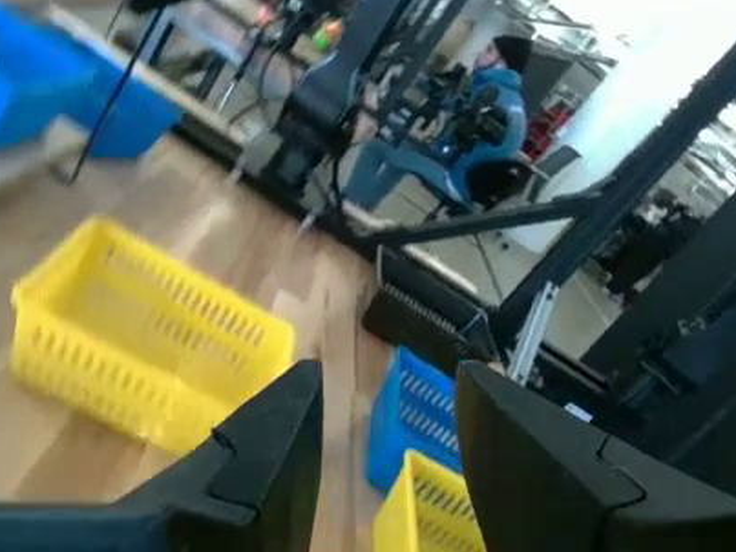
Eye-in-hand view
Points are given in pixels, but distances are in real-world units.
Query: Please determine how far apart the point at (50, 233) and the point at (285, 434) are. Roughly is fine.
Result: 0.42 m.
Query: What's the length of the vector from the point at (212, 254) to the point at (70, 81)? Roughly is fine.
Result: 0.18 m.
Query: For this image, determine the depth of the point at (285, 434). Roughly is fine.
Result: 0.07 m.
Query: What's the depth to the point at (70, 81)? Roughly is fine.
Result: 0.44 m.
